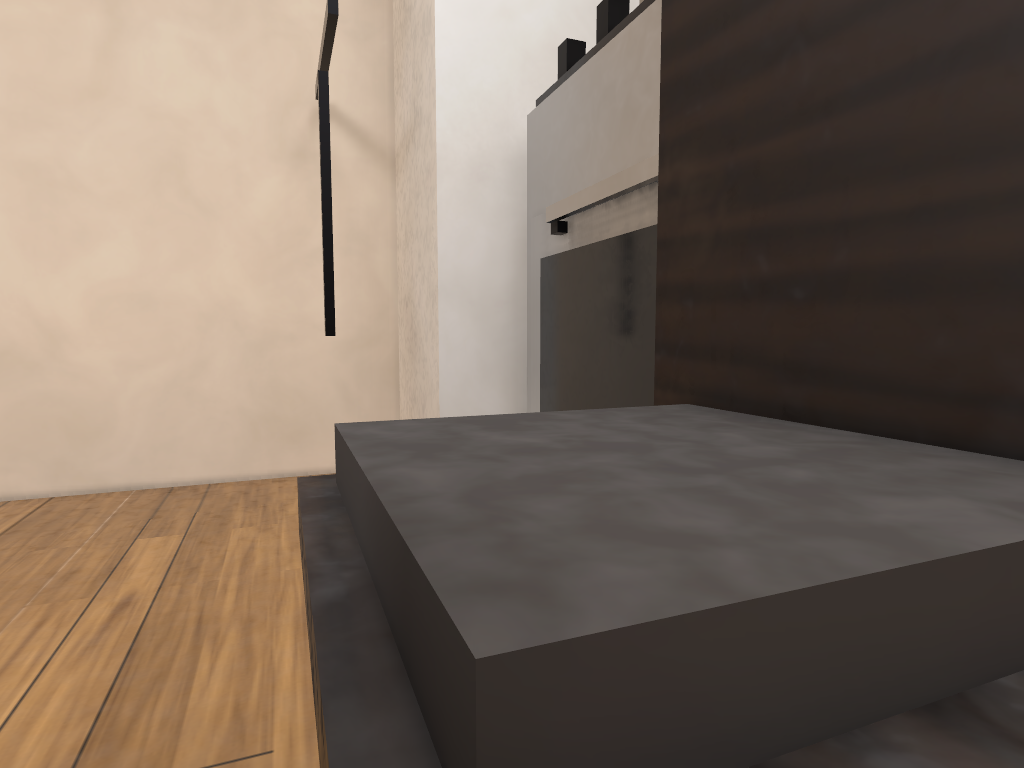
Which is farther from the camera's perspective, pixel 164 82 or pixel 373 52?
pixel 373 52

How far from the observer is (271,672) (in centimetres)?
104.1

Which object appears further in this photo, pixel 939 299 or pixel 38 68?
pixel 38 68

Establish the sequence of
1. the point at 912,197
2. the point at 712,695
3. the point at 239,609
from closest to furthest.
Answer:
the point at 712,695
the point at 912,197
the point at 239,609

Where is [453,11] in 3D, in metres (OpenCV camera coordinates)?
(-0.185, -1.178, 1.835)

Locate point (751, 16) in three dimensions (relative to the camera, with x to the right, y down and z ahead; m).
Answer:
(0.213, -0.328, 0.517)

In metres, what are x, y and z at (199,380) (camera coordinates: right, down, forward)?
(-1.250, -0.014, 2.320)

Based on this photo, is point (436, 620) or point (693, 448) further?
point (693, 448)

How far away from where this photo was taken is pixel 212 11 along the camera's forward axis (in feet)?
7.34

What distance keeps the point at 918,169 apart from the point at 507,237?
1.64 meters

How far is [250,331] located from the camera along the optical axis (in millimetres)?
2374

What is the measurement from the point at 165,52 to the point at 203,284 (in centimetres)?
86.9

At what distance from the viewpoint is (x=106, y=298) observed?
218.4 cm

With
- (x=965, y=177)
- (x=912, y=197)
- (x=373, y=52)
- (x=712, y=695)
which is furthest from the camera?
(x=373, y=52)

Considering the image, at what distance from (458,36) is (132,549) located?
1.83 m

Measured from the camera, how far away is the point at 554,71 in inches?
77.79

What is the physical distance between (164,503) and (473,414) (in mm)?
1173

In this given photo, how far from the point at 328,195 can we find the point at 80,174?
1.08 metres

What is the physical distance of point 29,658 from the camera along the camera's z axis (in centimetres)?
108.7

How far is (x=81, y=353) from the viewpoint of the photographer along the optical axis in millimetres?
2168

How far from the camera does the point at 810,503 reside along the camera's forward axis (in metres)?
0.25

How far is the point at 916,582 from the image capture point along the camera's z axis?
0.19 meters

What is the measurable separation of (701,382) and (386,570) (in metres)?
0.43
